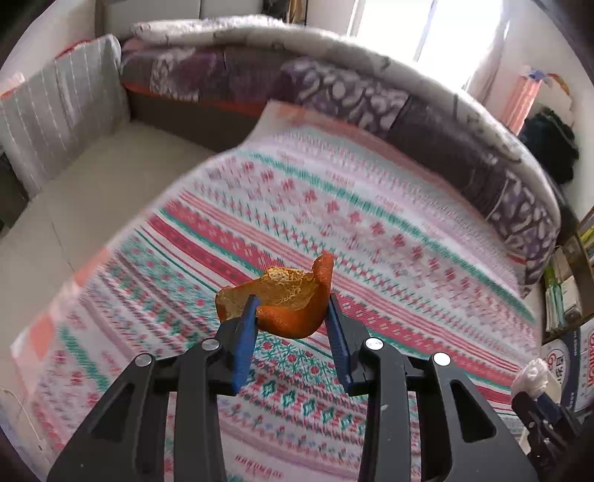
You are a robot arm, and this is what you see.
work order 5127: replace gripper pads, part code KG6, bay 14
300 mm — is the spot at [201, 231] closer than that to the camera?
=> yes
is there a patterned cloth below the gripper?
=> yes, there's a patterned cloth spread out below the gripper.
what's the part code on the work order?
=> it's KG6
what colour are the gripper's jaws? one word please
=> black
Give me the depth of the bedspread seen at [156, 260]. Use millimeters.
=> 192
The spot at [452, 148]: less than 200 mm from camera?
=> no
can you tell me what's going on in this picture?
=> a black gripper is holding a curved piece of what looks like orange peel over a patterned cloth, with a bed and a bright window behind.
